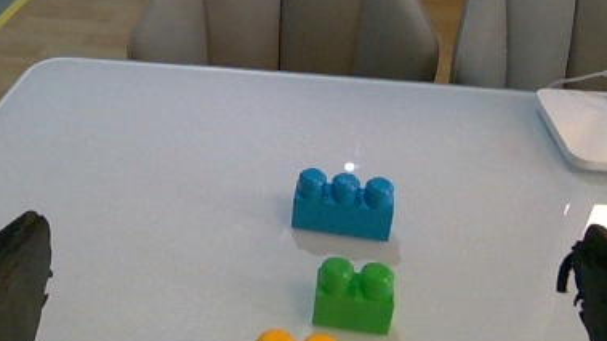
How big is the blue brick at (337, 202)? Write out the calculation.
Real size ≈ 9.0 cm
Endpoints: (296, 197), (392, 211)
Apparent size = √((392 − 296)² + (211 − 197)²) = 97 px
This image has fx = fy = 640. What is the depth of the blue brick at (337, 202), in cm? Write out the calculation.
Depth = focal length × real size / apparent size = 640 × 9.0 / 97 = 59.4 cm
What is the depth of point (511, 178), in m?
0.72
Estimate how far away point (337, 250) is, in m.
0.60
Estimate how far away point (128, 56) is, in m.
0.98
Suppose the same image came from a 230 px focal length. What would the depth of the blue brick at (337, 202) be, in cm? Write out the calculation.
Depth = focal length × real size / apparent size = 230 × 9.0 / 97 = 21.3 cm
